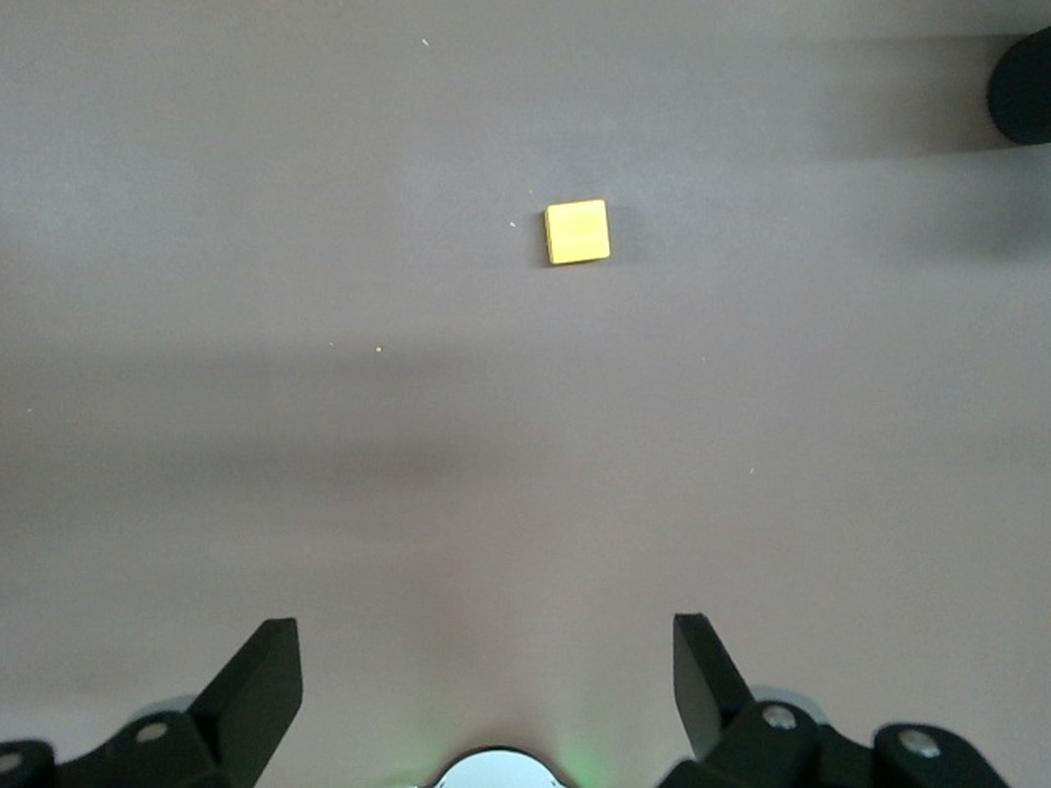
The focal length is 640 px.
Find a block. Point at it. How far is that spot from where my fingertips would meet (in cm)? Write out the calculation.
Where the fingertips would meet: pixel (487, 627), depth ≈ 16.4 cm
Block: pixel (577, 230), depth ≈ 55.0 cm
Forward = object depth − fingertip depth = 55.0 − 16.4 = 38.6 cm
Right of the fingertips ≈ 5.2 cm
Down from the fingertips ≈ -20.3 cm
Distance = √(forward² + right² + down²) = √(38.6² + 5.2² + (-20.3)²) = 43.9 cm
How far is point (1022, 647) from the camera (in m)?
0.70
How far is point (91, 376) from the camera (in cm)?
60.3
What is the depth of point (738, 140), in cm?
57.3
